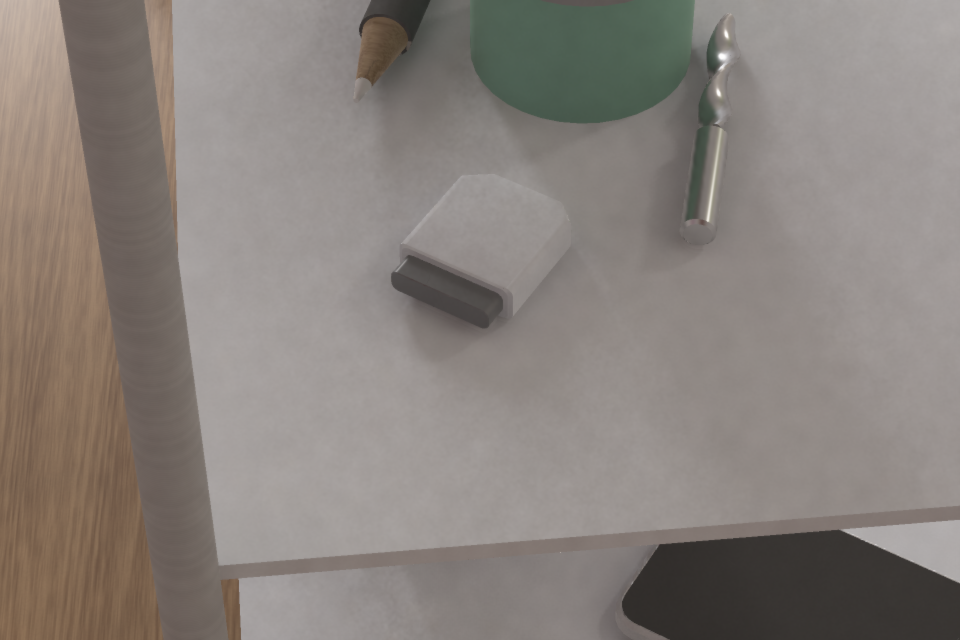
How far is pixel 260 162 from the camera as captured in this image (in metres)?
0.646

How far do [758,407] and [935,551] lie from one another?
0.296m

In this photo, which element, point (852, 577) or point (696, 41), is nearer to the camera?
point (696, 41)

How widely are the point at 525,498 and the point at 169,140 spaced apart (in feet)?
1.567

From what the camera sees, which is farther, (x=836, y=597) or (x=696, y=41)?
(x=836, y=597)

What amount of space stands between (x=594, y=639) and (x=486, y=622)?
0.122 ft

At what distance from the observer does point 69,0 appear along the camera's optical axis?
1.406 ft

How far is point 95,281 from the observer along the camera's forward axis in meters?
0.959

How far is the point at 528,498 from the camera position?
57.0 centimetres

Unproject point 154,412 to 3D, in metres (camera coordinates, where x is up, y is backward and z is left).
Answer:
(-0.019, -0.506, 0.066)

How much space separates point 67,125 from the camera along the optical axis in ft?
3.345

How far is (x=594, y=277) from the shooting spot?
0.618 meters

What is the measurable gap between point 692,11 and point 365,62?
0.087m

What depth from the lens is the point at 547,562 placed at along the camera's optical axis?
86.0 centimetres

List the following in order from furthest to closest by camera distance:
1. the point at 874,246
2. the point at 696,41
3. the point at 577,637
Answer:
the point at 577,637 > the point at 696,41 > the point at 874,246

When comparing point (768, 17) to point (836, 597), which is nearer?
point (768, 17)

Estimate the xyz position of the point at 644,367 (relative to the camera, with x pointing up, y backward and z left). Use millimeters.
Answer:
(-11, -597, -39)

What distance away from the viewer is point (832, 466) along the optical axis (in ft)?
1.890

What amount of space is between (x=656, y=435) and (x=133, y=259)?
0.158m

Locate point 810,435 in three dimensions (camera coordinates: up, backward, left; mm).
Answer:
(-27, -583, -77)

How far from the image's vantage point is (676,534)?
0.566 m

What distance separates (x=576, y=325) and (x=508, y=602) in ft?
0.855

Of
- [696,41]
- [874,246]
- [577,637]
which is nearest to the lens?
[874,246]
